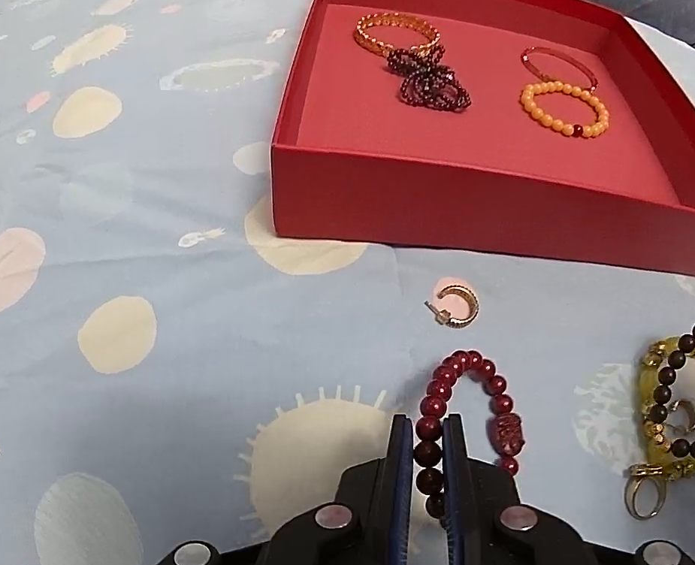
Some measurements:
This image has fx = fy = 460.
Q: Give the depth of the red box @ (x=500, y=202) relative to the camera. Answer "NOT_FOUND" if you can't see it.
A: 6.6 inches
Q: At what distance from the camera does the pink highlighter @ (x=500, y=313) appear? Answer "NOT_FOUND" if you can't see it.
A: NOT_FOUND
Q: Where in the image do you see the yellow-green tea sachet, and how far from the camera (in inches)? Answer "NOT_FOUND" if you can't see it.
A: NOT_FOUND
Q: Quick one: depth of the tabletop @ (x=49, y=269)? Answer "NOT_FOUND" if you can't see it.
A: 7.0 inches
